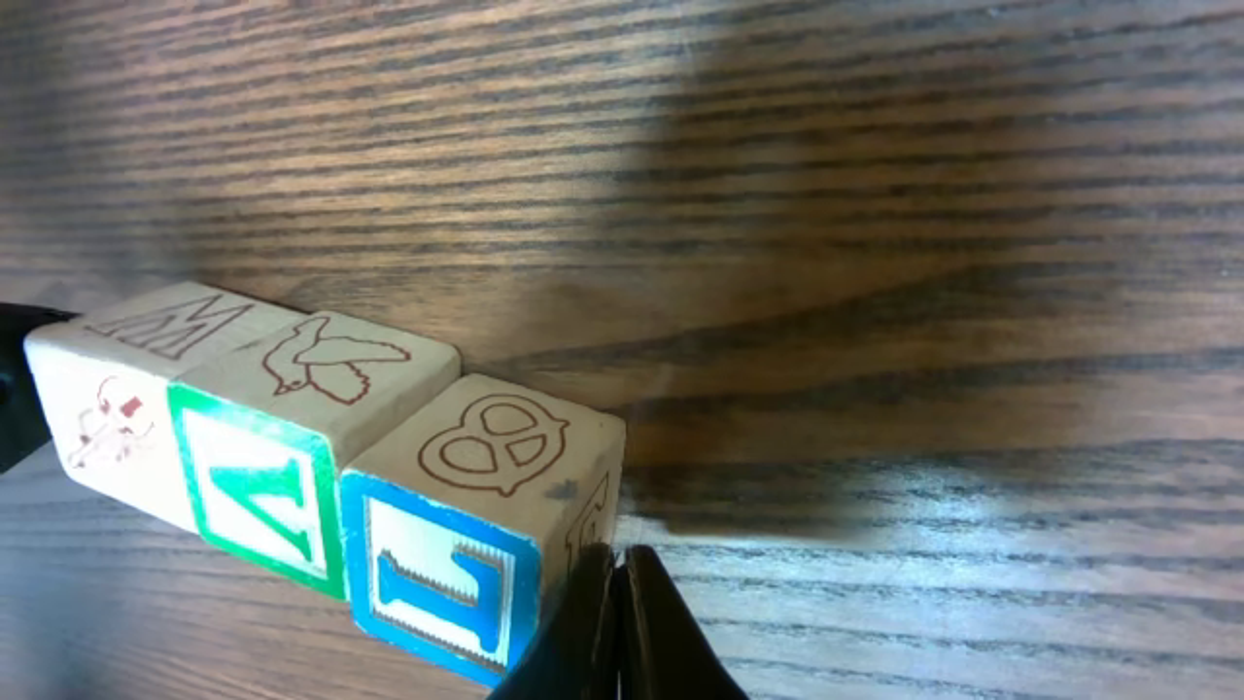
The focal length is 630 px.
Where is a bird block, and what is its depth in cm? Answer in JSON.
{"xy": [292, 401], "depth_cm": 8.7}
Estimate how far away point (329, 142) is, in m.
0.10
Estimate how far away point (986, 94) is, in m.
0.07
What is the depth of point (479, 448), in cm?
8.8
